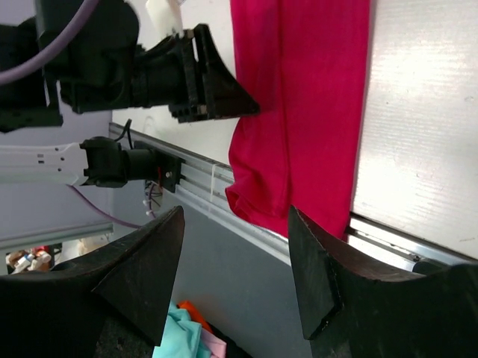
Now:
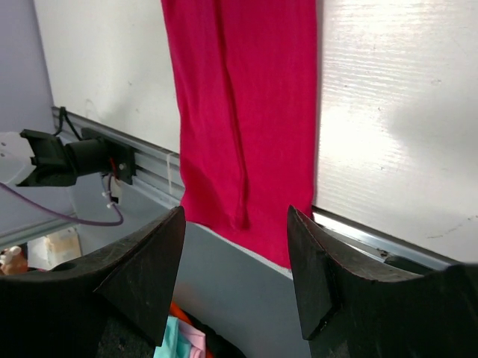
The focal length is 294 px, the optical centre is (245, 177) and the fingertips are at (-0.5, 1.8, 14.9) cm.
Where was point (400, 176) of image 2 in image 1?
[434, 182]
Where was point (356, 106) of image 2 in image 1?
[396, 119]
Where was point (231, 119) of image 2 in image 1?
[280, 119]
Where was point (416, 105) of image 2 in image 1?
[451, 118]
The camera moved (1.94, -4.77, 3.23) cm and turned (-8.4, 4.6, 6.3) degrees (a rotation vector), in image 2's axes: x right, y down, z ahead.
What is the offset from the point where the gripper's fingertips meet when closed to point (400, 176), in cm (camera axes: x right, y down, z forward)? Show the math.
In image 1: (434, 182)
Lens distortion: small
Without the rotation = (434, 182) rotated by (8.4, -4.6, -6.3) degrees = (402, 121)
Parallax in y = 121 - 176 = -55 px
Pixels from centre = 121 - 177 = -56 px
Depth = (focal length × move down - pixels from centre × move ahead) / parallax = (294 × (-4.77) - (-56) × 3.23) / (-55) = (-1402.38 - (-180.88)) / (-55) = -1221.5 / (-55) = 22.2 cm
Right of the camera ≈ 11.9 cm
Down from the camera ≈ -0.1 cm
Offset = (right, down, depth) - fingertips = (11.9, -0.1, 22.2) - (-0.5, 1.8, 14.9) = (12.4, -1.9, 7.3) cm
Is that point where the fingertips would close? no
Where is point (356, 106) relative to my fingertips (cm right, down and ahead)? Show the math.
In image 1: (396, 119)
Lens distortion: small
Without the rotation = (396, 119) rotated by (8.4, -4.6, -6.3) degrees = (364, 60)
Parallax in y = 60 - 106 = -46 px
Pixels from centre = 60 - 177 = -117 px
Depth = (focal length × move down - pixels from centre × move ahead) / parallax = (294 × (-4.77) - (-117) × 3.23) / (-46) = (-1402.38 - (-377.91)) / (-46) = -1024.47 / (-46) = 22.3 cm
Right of the camera = (x - centre x) × depth / focal length = (356 - 245) × 22.3 / 294 = 8.4 cm
Down from the camera = (y - centre y) × depth / focal length = (106 - 177) × 22.3 / 294 = -5.4 cm
Offset = (right, down, depth) - fingertips = (8.4, -5.4, 22.3) - (-0.5, 1.8, 14.9) = (8.9, -7.2, 7.4) cm
Is that point where the fingertips would close? no
